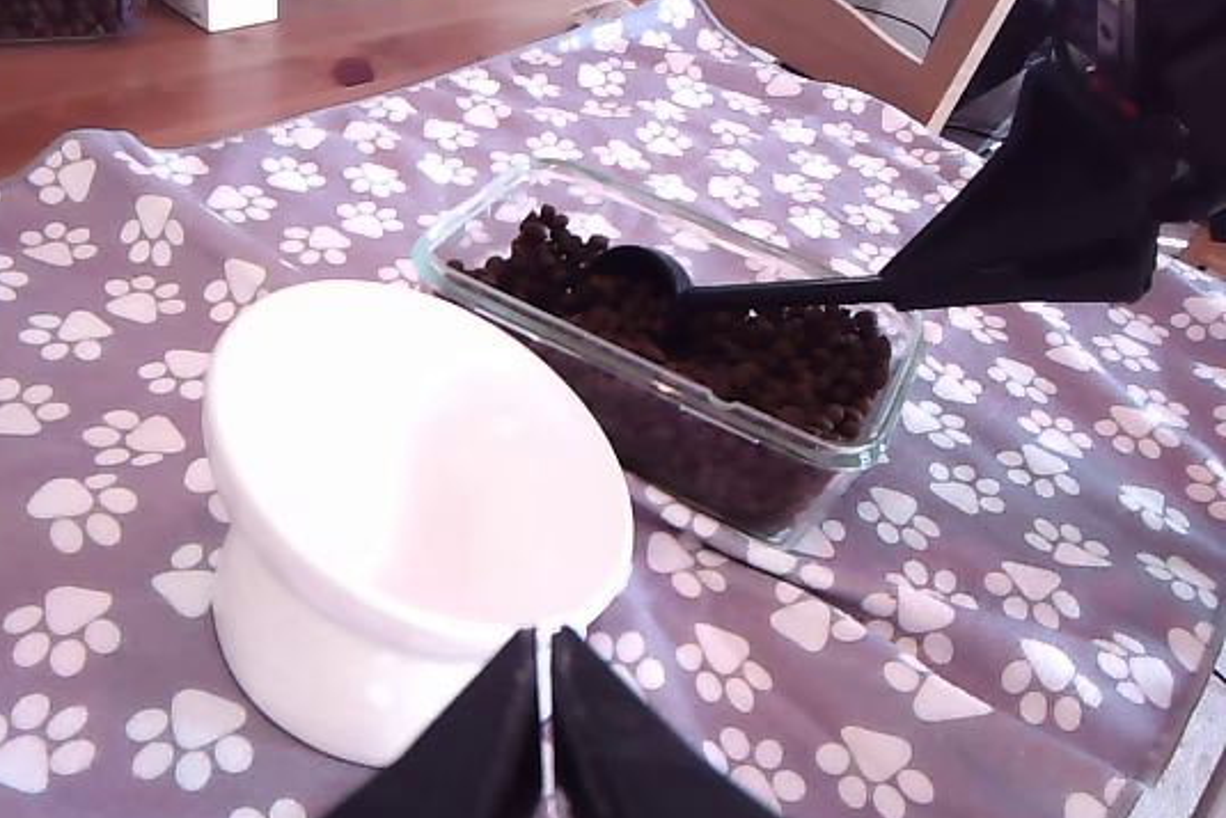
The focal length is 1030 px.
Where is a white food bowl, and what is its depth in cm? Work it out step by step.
Position in the image: (413, 491)
Edges: (211, 610), (553, 372)
Span in the image = √((553 − 211)² + (610 − 372)²) = 417 px
True span ≈ 13.2 cm
Distance from the camera = focal length × true span ÷ span in the image = 1030 × 13.2 ÷ 417 = 32.6 cm
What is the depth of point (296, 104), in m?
0.592
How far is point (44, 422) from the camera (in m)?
0.370
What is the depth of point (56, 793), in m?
0.273
